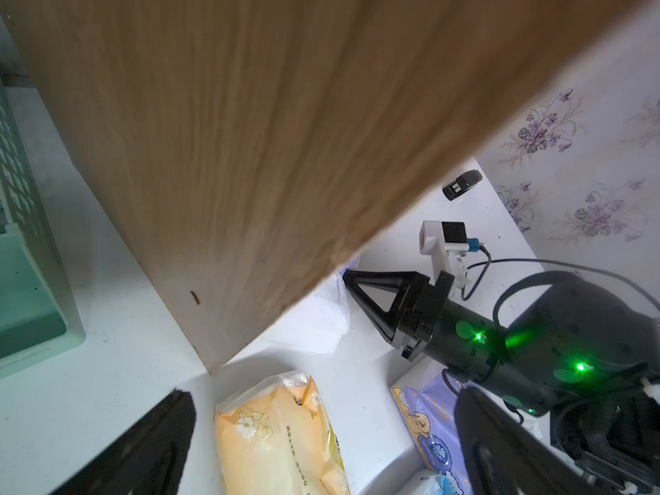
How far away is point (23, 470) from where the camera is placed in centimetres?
20.5

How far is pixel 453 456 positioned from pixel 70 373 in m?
0.378

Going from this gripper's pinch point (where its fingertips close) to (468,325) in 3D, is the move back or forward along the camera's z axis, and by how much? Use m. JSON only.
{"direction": "forward", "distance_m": 0.165}

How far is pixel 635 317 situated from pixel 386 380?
0.242 metres

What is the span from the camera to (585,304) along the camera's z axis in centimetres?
19.7

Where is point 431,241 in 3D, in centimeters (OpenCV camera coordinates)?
(11.8, -0.7, 32.5)

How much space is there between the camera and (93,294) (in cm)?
26.2

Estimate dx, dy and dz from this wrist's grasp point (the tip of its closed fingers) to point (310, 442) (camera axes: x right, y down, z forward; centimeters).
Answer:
(-1.7, 11.9, 16.1)

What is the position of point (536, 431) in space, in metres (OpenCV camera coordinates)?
(0.269, 0.225, 0.366)

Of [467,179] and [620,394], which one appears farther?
[467,179]

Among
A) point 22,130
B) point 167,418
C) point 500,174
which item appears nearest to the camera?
point 167,418

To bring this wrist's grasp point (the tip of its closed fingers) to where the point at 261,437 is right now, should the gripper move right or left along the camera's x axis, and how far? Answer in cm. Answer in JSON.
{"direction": "left", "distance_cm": 5.8}

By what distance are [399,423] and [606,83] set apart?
0.705 metres

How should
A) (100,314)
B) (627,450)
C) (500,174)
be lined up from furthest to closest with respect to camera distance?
(500,174), (100,314), (627,450)

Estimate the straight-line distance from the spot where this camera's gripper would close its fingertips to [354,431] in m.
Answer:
0.266

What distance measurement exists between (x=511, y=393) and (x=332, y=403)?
0.179 meters

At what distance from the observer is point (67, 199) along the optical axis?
0.283 metres

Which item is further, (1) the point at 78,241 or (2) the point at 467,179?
(2) the point at 467,179

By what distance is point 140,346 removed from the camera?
26.2 cm

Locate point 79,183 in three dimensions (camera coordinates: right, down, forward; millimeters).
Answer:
(-268, -64, 293)

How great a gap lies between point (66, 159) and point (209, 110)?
356 mm

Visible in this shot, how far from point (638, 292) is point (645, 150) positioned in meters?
0.264

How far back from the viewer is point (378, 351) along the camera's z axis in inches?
14.45

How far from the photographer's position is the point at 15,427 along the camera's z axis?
0.691 ft

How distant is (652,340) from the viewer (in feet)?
0.608

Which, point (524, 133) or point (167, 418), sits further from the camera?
point (524, 133)

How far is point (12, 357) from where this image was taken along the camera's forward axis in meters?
0.197
